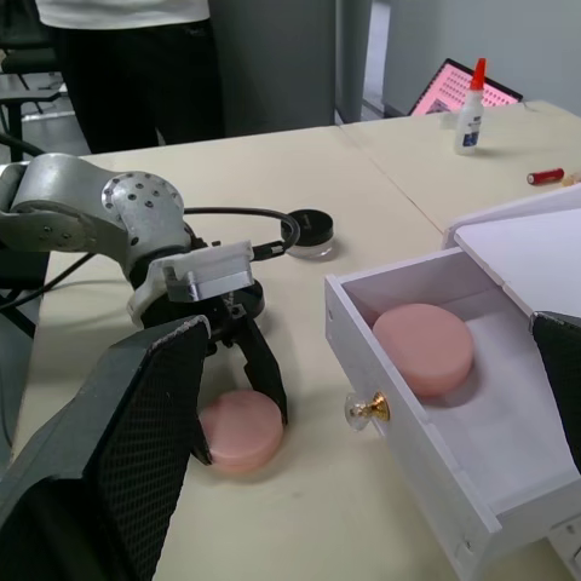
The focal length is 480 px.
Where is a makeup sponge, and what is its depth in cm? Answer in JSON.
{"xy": [424, 339], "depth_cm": 25.9}
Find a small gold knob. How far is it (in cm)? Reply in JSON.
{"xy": [360, 412], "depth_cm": 22.6}
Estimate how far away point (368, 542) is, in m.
0.264
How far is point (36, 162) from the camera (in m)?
0.324
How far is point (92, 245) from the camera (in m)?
0.331
